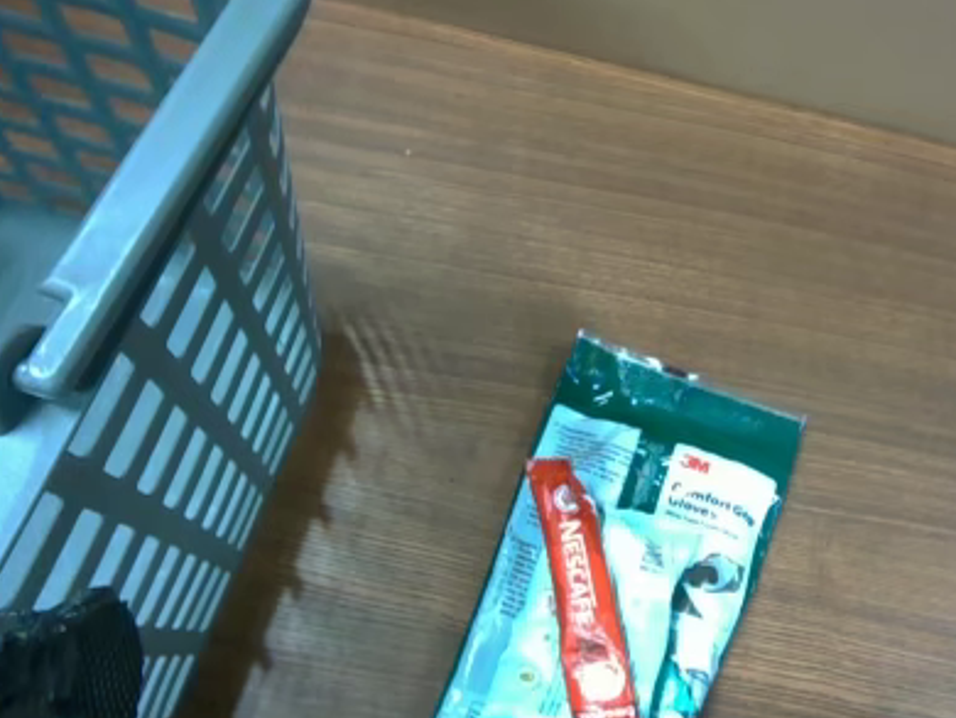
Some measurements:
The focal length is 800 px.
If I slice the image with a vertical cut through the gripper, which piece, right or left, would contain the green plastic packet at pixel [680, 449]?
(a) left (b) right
b
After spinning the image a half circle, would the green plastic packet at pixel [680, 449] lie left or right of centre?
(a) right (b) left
b
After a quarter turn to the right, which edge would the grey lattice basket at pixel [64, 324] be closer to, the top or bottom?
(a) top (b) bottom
a
